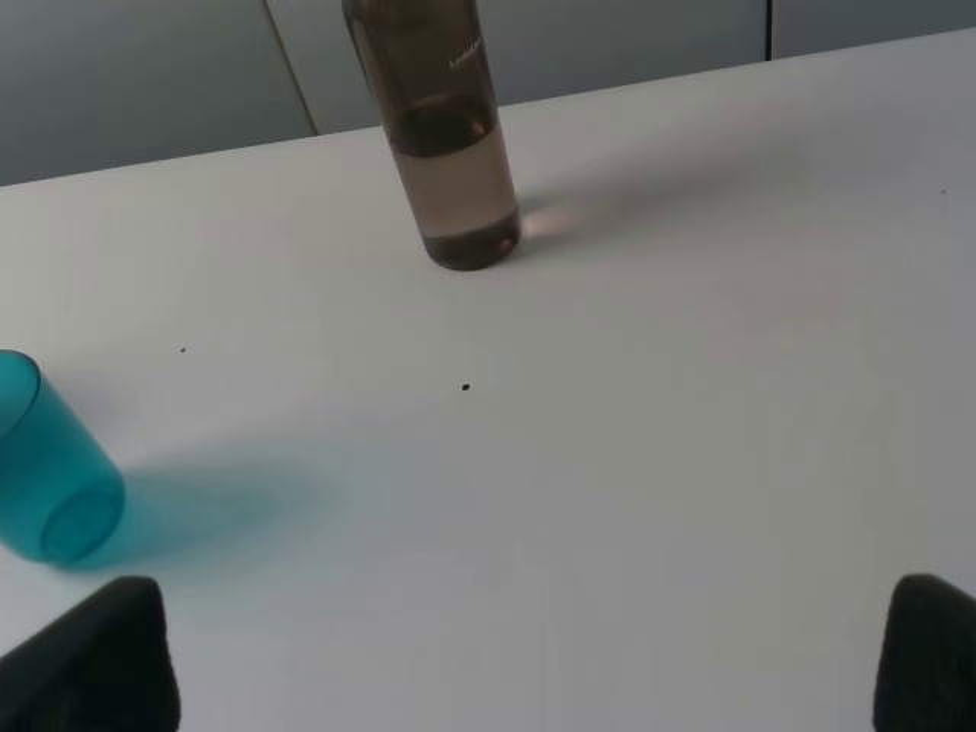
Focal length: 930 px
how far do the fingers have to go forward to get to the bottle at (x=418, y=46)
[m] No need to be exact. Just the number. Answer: 0.40
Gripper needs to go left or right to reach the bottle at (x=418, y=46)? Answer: left
